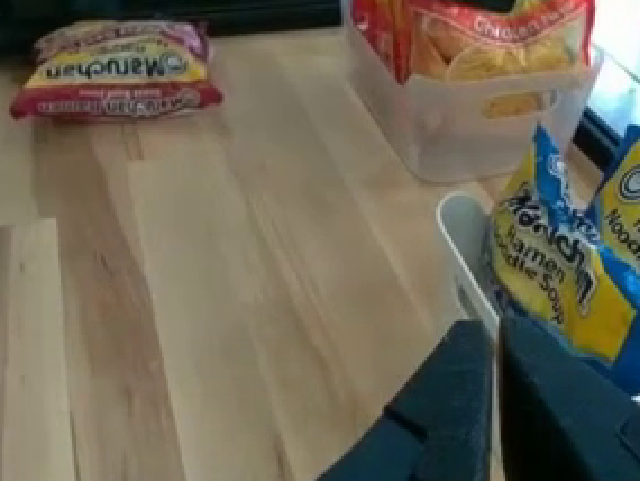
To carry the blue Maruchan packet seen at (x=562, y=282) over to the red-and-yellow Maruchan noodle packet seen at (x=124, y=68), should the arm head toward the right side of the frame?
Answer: no
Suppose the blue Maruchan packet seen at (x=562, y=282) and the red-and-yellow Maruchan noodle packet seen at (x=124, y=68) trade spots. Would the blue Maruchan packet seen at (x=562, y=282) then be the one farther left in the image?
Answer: yes
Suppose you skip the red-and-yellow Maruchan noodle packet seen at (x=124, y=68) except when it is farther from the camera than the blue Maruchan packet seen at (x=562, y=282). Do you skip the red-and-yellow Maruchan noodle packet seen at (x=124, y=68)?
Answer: no
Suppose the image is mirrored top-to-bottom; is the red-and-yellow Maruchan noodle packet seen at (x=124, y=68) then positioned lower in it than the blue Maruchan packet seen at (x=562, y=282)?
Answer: yes
